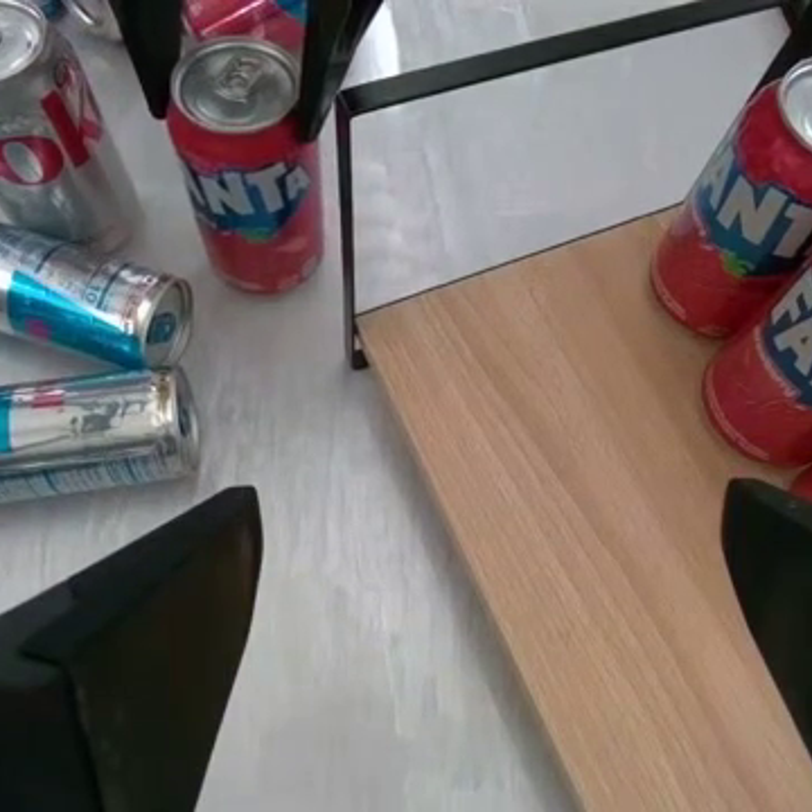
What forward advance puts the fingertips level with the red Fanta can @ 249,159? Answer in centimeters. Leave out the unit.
22.3

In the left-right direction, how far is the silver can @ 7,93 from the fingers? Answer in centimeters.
17.9 left

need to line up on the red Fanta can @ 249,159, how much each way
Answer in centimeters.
8.0 left, 4.5 up

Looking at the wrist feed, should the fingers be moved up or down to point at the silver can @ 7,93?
up

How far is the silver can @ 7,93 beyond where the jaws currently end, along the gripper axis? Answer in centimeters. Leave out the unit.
22.9

